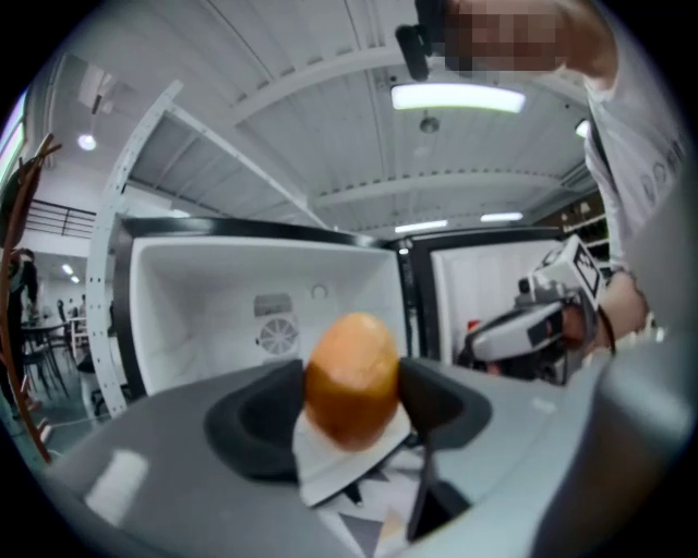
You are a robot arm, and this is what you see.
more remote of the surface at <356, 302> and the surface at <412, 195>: The surface at <412, 195>.
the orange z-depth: 77 millimetres.
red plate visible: NO.
